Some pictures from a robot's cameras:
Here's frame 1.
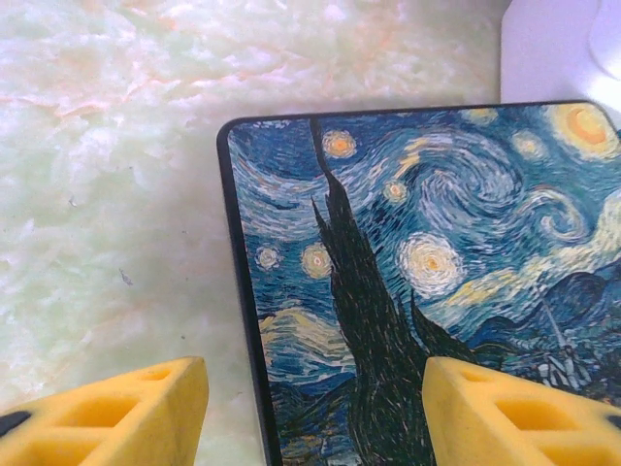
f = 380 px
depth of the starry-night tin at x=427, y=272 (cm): 17.3
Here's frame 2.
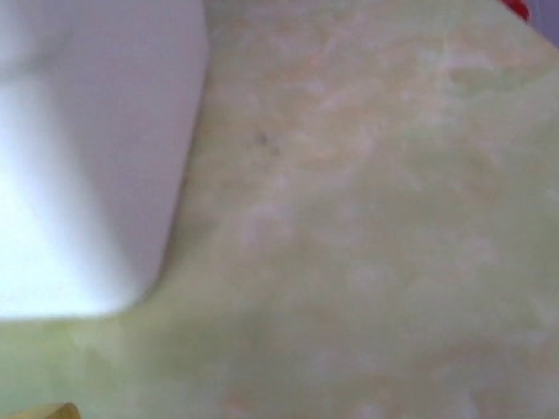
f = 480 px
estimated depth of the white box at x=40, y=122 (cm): 11.0
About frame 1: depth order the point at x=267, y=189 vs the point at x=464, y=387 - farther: point at x=267, y=189
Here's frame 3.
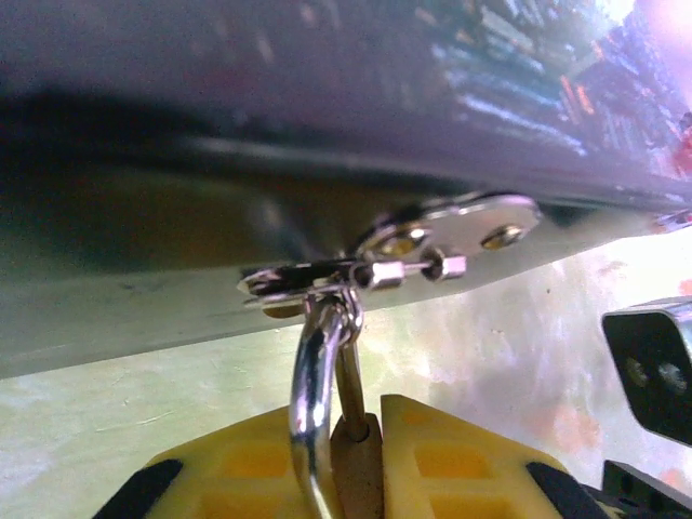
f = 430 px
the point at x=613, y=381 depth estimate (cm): 27.1
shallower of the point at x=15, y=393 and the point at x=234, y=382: point at x=15, y=393
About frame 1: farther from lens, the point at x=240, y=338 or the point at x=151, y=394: point at x=240, y=338
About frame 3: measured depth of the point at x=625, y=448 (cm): 25.6
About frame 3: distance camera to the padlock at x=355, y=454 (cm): 8.0
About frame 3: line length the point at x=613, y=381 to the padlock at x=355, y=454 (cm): 25.8
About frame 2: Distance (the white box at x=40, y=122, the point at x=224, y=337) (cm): 9.3
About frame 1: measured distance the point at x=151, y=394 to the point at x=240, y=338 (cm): 16.3
